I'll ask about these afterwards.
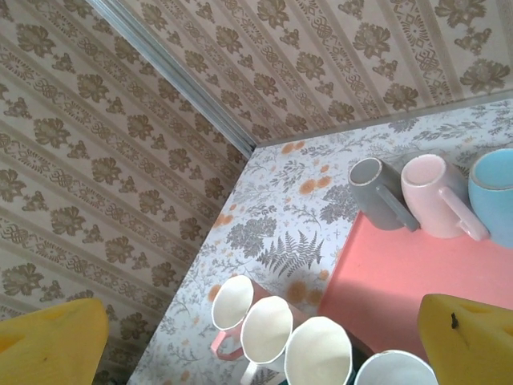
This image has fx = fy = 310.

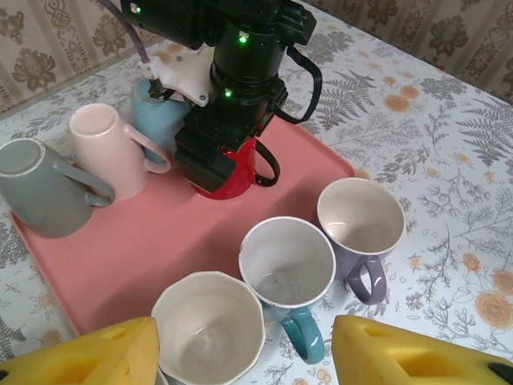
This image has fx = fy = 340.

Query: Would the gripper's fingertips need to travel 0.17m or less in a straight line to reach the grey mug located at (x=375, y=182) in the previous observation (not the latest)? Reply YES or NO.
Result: NO
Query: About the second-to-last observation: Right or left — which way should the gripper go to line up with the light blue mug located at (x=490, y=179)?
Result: right
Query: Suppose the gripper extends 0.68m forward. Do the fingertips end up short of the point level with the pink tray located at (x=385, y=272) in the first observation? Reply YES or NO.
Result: NO
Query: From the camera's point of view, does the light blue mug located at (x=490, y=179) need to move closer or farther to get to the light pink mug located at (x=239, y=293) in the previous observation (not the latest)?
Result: farther
